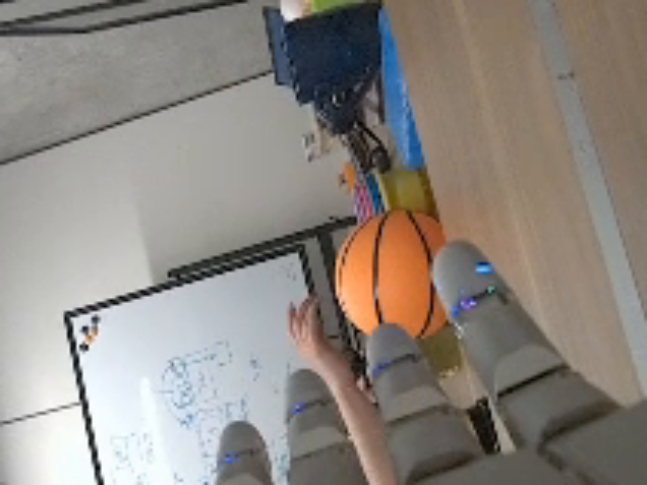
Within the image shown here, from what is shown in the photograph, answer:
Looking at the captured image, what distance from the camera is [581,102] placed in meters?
0.287

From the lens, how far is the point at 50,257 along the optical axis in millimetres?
2369

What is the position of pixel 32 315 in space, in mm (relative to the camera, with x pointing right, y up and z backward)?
(-1081, -244, -2330)

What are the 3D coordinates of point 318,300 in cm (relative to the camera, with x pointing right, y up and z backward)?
(-3.0, -16.5, -204.7)

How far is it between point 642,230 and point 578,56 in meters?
0.063

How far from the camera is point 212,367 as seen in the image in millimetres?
2020

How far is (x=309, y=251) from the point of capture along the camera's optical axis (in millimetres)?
2070

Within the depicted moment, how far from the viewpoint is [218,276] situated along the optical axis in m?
2.068

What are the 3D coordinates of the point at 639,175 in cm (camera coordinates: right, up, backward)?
(10.0, 1.8, -25.6)

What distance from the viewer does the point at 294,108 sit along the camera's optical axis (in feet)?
8.106

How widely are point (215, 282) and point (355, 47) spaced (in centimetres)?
138.4

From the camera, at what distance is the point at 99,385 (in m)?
2.036

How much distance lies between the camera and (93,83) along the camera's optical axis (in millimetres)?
2134

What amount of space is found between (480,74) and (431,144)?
14.5 centimetres

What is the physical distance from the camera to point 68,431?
88.60 inches
